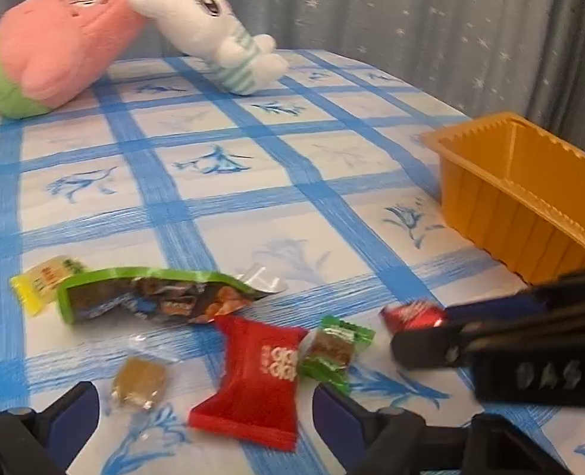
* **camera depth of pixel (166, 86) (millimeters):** 518
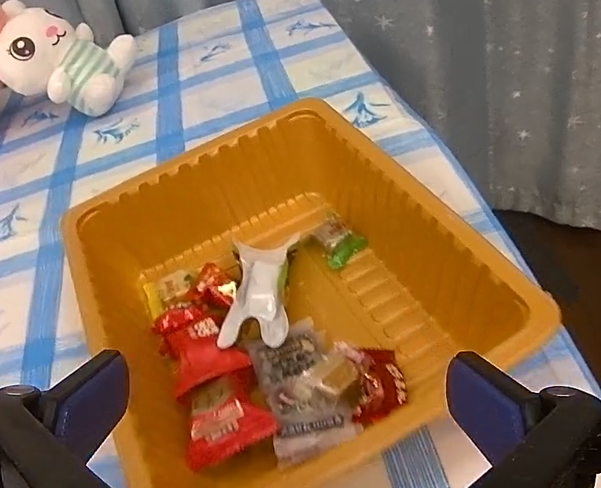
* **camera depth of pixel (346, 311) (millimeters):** 376
